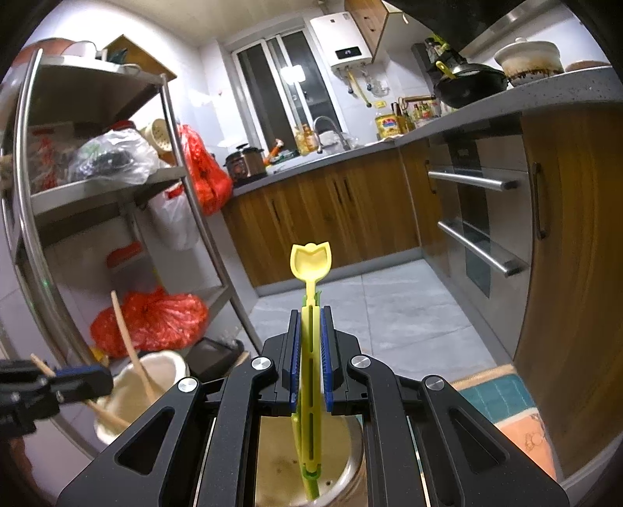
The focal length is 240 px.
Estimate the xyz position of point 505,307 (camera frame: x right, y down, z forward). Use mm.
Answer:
(555, 144, 514)

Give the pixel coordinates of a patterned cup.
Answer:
(343, 472)

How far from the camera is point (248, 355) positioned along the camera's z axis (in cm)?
78.1

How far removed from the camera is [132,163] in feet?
1.367

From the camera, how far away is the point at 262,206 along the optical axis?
4.851ft

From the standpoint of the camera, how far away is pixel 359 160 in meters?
1.312

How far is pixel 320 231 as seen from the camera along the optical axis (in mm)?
1495

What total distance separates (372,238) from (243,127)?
1.345 meters

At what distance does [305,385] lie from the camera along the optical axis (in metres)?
0.106

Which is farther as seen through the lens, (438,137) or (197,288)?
(197,288)

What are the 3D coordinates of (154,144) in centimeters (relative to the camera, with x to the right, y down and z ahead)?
(-79.3, -57.0, 91.9)

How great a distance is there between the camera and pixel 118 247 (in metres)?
0.684

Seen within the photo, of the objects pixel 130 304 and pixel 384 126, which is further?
pixel 384 126

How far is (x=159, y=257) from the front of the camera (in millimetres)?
905

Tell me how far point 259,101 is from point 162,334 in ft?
6.939

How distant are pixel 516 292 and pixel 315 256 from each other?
607 millimetres

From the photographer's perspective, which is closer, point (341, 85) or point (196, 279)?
point (196, 279)

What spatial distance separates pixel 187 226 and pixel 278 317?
30.05 inches

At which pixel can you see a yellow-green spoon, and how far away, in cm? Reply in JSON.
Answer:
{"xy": [310, 261], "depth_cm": 14.4}
